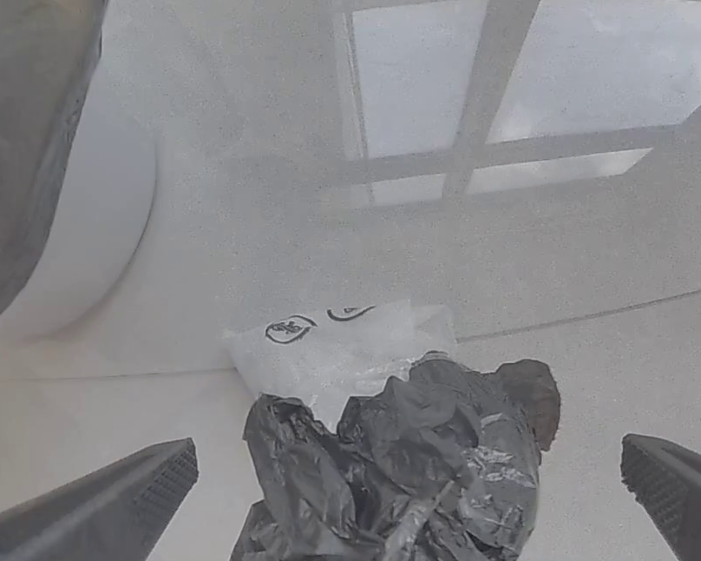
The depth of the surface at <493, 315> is 23 centimeters.
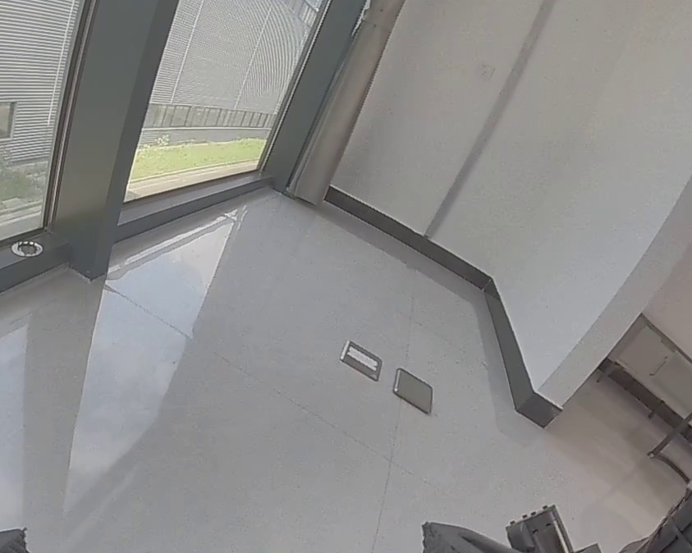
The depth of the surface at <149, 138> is 113 centimeters.
